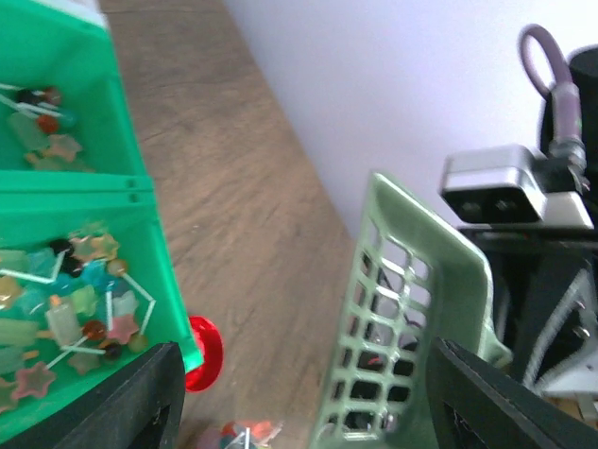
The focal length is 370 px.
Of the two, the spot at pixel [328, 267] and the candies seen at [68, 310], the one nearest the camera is the candies seen at [68, 310].
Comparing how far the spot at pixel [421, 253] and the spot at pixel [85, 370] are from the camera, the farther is the spot at pixel [85, 370].
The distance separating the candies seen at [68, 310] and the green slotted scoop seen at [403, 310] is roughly 23 centimetres.
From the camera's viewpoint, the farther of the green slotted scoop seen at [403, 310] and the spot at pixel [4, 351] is the spot at pixel [4, 351].
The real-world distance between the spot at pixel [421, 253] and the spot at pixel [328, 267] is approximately 47 centimetres.
